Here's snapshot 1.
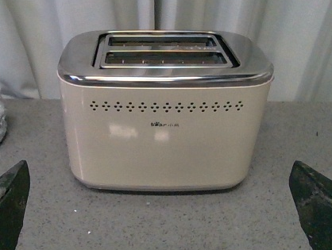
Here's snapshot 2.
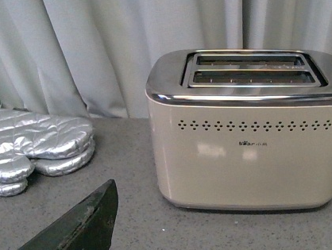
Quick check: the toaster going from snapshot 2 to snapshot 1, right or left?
left

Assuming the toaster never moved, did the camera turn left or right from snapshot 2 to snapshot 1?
right

